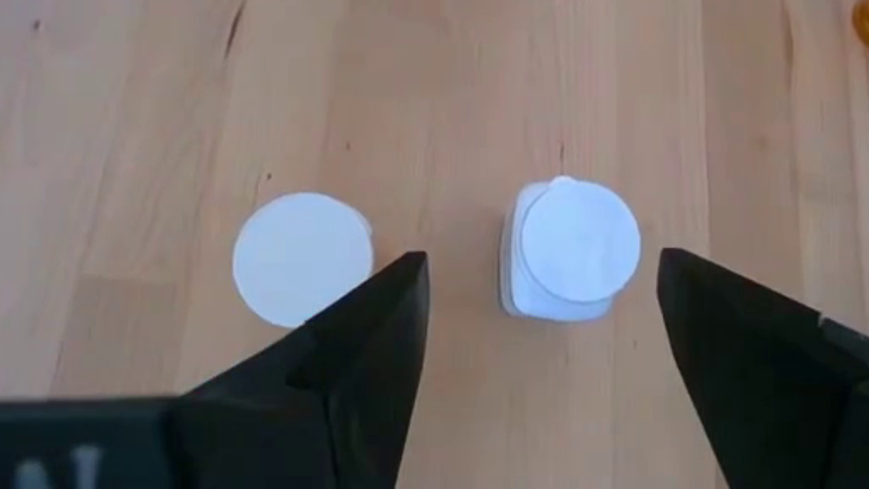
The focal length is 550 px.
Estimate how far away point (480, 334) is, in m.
0.245
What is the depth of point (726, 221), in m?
0.269
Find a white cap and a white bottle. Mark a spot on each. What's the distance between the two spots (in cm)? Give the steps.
White cap: pixel (301, 260), depth ≈ 18.1 cm
White bottle: pixel (571, 253), depth ≈ 17.3 cm
Offset across the image ≈ 8.9 cm
Depth offset = 18.1 - 17.3 = 0.8 cm
Total distance = √(offset across the image² + depth offset²) = √(8.9² + 0.8²) = 8.9 cm
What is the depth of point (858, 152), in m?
0.286
